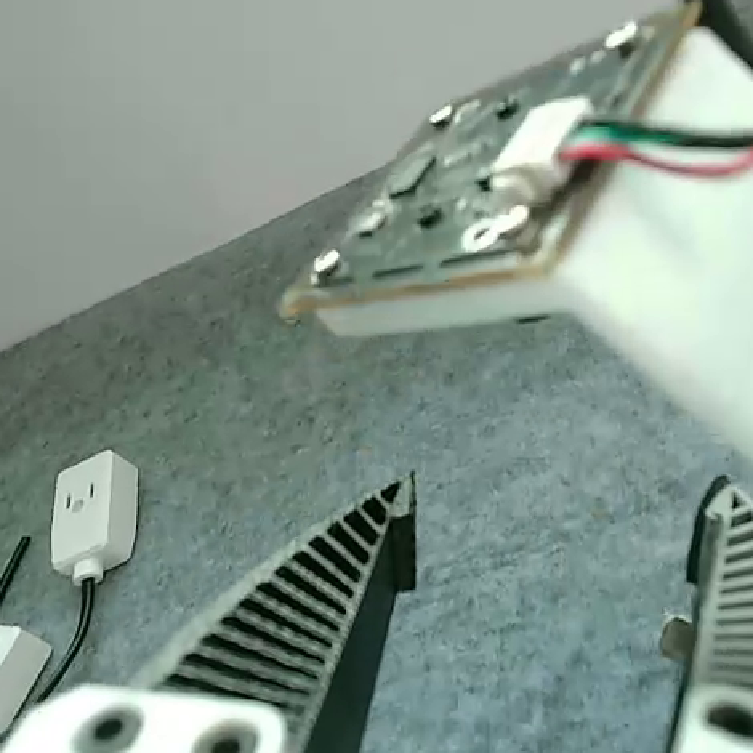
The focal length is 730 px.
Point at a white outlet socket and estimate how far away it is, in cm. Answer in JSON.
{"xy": [93, 503], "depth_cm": 30.0}
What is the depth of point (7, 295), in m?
0.46
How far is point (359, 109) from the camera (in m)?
0.43
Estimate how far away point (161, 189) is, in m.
0.44
